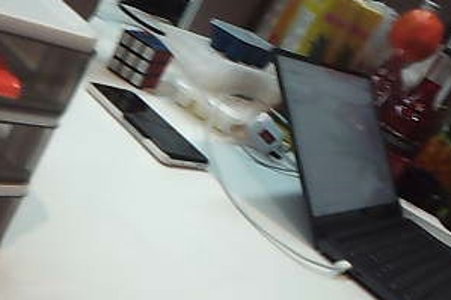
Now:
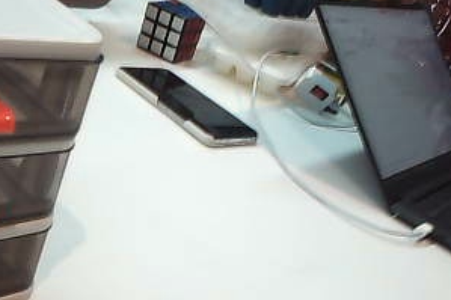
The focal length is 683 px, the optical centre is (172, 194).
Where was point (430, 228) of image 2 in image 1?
[348, 265]
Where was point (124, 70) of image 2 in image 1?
[95, 85]
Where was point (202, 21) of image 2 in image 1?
[171, 55]
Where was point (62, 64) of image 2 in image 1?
[60, 50]
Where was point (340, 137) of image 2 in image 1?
[281, 179]
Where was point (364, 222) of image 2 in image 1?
[292, 250]
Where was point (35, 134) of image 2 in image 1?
[29, 107]
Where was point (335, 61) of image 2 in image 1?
[285, 110]
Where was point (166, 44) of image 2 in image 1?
[135, 70]
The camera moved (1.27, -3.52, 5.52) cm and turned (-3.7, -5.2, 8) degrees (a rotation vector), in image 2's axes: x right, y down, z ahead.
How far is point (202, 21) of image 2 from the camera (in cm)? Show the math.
Match in image 1: (171, 55)
Lens distortion: small
Corrected for the turn = (171, 55) rotated by (3.7, 5.2, -8) degrees = (211, 5)
Parallax in y = 5 - 21 = -16 px
Pixels from centre = 5 - 194 = -189 px
Depth = (focal length * move down - pixels from centre * move ahead) / parallax = (683 * (-3.52) - (-189) * 5.52) / (-16) = (-2404.16 - (-1043.28)) / (-16) = -1360.88 / (-16) = 85.1 cm
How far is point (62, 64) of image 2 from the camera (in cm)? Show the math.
Match in image 1: (60, 50)
Lens distortion: small
Corrected for the turn = (60, 50) rotated by (3.7, 5.2, -8) degrees = (100, 18)
Parallax in y = 18 - 64 = -46 px
Pixels from centre = 18 - 194 = -176 px
Depth = (focal length * move down - pixels from centre * move ahead) / parallax = (683 * (-3.52) - (-176) * 5.52) / (-46) = (-2404.16 - (-971.52)) / (-46) = -1432.64 / (-46) = 31.1 cm
